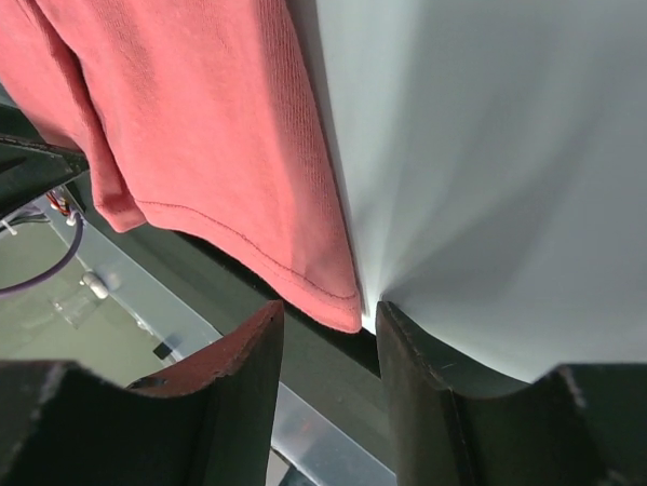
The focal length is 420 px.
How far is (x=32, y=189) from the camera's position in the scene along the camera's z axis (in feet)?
0.903

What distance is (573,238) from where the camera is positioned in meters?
0.087

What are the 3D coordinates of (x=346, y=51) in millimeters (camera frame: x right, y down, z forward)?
(5, -42, 93)

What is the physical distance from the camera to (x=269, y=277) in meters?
0.172

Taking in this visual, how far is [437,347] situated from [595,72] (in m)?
0.065

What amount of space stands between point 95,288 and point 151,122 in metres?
0.733

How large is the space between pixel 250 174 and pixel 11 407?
0.107 m

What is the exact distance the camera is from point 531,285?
10.3 cm

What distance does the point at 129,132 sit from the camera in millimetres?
163

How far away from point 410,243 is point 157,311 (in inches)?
19.76

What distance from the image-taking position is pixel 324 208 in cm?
12.4

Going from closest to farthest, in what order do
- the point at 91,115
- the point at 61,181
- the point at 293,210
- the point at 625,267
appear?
1. the point at 625,267
2. the point at 293,210
3. the point at 91,115
4. the point at 61,181

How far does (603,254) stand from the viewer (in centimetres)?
8.5

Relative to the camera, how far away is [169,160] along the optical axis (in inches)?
6.47

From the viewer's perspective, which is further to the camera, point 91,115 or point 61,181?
point 61,181

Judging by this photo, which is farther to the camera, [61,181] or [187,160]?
[61,181]

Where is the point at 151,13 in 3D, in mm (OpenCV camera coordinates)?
(-45, -60, 112)

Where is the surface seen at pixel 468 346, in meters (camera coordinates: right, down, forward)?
(0.047, 0.033, 0.137)

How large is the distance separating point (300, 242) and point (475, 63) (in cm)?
7.9

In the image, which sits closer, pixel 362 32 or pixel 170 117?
pixel 362 32

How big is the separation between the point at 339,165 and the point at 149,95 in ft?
0.237

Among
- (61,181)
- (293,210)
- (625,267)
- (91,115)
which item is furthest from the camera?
(61,181)

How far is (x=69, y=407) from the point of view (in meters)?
0.037
